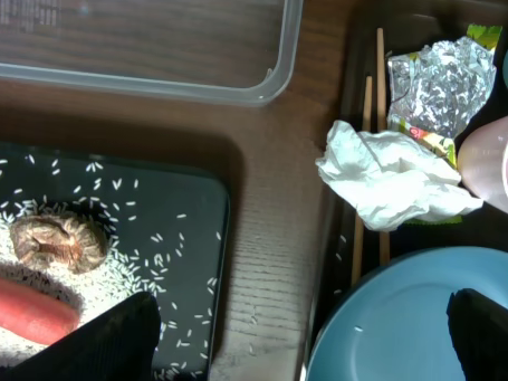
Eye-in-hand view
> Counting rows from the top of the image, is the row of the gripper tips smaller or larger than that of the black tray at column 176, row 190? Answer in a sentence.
The row number is larger for the gripper tips.
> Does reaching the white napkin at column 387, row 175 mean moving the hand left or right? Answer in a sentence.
To center on the white napkin at column 387, row 175, the arm must translate right.
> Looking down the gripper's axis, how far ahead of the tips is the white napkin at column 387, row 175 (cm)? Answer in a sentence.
The remaining forward travel before the fingers are even with the white napkin at column 387, row 175 is 15.2 centimeters.
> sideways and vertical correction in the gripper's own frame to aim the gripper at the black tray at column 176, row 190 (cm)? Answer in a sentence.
To line the gripper up with the black tray at column 176, row 190 in its own frame, it should move 9.7 centimeters left and 5.5 centimeters down.
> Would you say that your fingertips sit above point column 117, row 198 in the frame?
No.
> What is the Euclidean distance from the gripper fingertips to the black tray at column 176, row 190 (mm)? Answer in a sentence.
From the fingertips, the distance to the black tray at column 176, row 190 comes to 206 millimeters.
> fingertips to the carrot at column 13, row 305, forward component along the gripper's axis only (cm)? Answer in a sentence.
The approach depth from the fingertips to the carrot at column 13, row 305 is about 11.6 centimeters.
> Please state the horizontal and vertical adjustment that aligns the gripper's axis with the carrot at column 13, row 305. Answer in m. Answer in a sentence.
The in-plane displacement from the gripper axis to the carrot at column 13, row 305 amounts to 0.203 meters left and 0.116 meters down.
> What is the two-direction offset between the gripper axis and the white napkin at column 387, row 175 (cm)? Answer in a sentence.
The in-plane displacement from the gripper axis to the white napkin at column 387, row 175 amounts to 5.6 centimeters right and 3.3 centimeters down.
